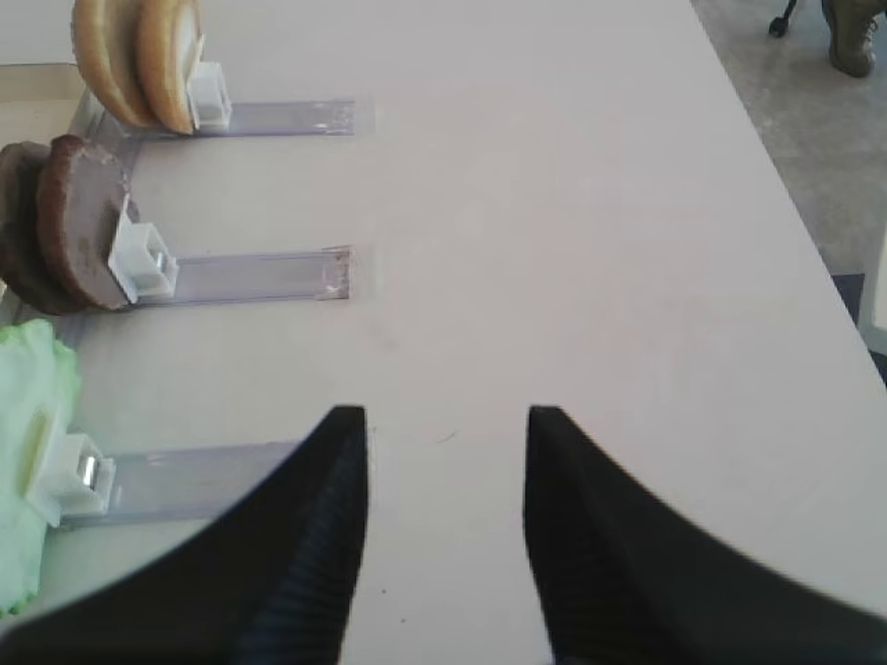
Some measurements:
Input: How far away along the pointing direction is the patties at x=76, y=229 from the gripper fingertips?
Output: I'd say 21.4 cm.
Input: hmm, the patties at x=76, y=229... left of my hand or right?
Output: Left, no doubt.
